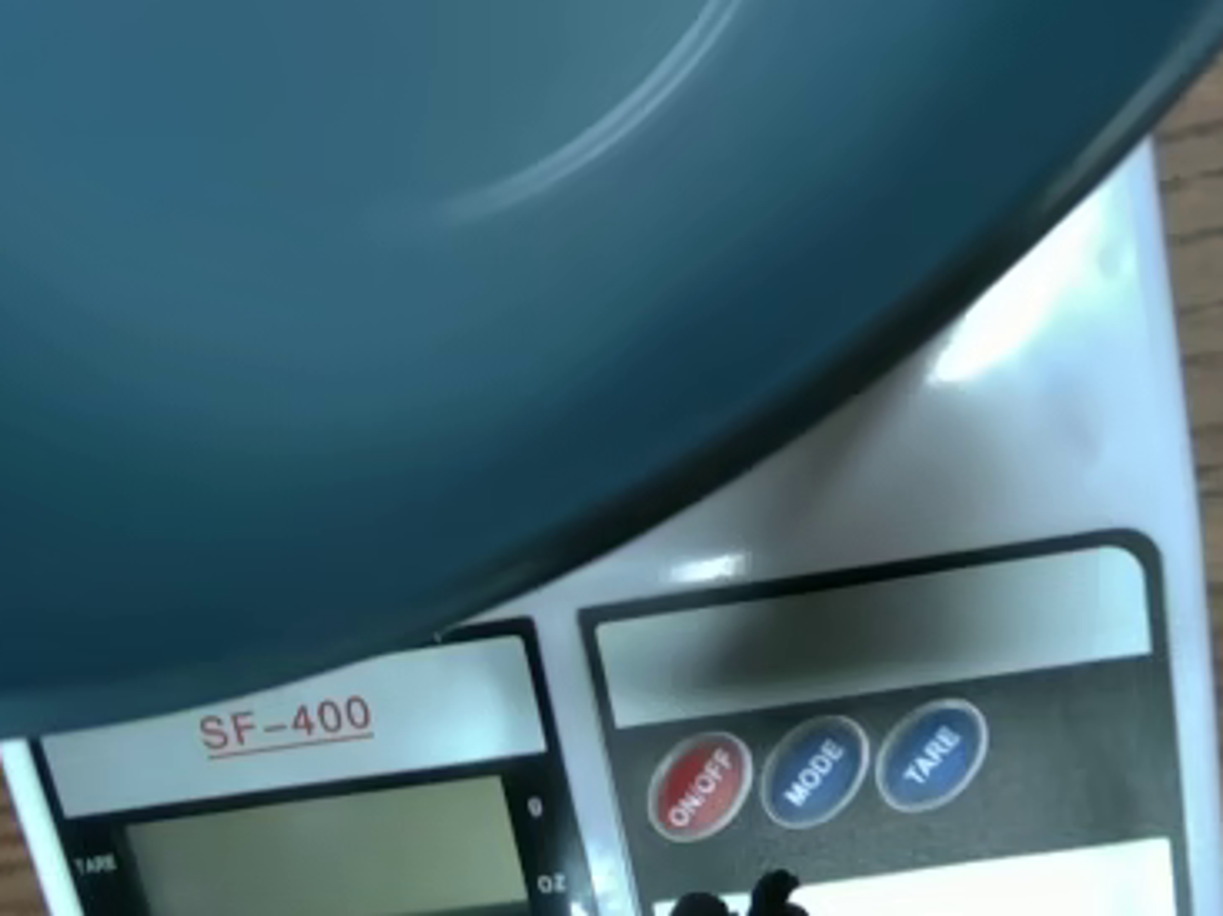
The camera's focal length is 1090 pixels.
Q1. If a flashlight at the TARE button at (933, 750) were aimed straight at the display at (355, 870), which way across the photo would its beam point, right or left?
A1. left

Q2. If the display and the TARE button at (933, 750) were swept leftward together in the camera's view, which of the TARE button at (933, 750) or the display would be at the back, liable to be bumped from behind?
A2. the TARE button

